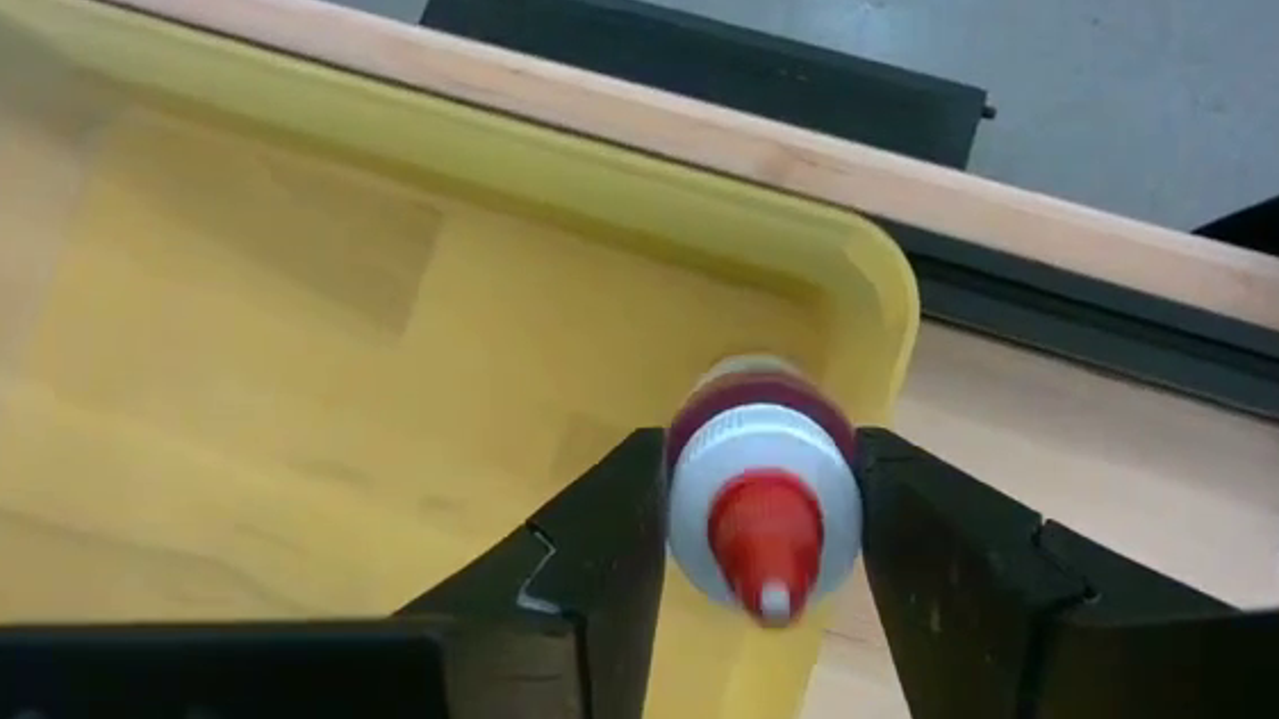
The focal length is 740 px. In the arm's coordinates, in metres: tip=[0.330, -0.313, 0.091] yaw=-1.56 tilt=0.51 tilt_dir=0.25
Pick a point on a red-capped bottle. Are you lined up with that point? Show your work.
Red-capped bottle: at (758, 490)
Where the gripper would land: (773, 466)
Error right in the picture ≈ -0.002 m
Error up in the picture ≈ -0.003 m
Picture right, in the arm's axes = (cos(yaw), sin(yaw)) = (cos(-1.56), sin(-1.56)) = (0.011, -1.000)
Picture up, in the arm's axes = (-sin(yaw), cos(yaw)) = (1.000, 0.011)
Move = error right · picture right + error up · picture up = -0.002 · (0.011, -1.000) + (-0.003) · (1.000, 0.011) = (-0.003, 0.002) m
Target = tip + move = (0.330, -0.313) + (-0.003, 0.002) = (0.327, -0.311) m
Length of the move = √((-0.003)² + 0.002²) = 0.004 m
Lined up (within 0.02 m)? 0.004 < 0.02, so yes
